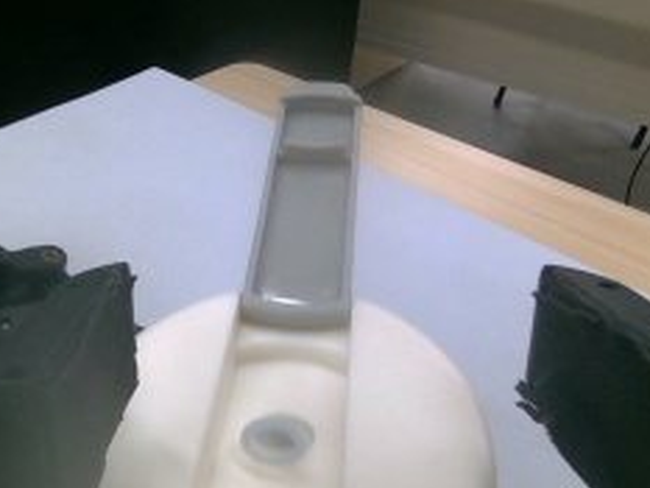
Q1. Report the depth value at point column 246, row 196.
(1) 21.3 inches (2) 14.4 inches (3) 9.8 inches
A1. (2) 14.4 inches

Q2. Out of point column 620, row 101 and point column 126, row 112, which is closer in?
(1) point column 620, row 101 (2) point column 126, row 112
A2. (2) point column 126, row 112

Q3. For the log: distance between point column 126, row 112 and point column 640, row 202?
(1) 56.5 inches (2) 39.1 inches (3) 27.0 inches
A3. (1) 56.5 inches

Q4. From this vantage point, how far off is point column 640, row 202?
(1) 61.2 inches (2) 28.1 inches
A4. (1) 61.2 inches

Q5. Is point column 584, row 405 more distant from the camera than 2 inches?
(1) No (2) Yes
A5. (2) Yes

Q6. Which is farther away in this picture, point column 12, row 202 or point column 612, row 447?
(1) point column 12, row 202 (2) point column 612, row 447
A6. (1) point column 12, row 202

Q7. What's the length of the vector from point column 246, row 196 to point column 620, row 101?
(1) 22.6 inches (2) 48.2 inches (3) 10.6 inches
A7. (2) 48.2 inches

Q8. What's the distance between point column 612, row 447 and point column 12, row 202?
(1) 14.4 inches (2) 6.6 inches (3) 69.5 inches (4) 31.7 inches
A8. (1) 14.4 inches

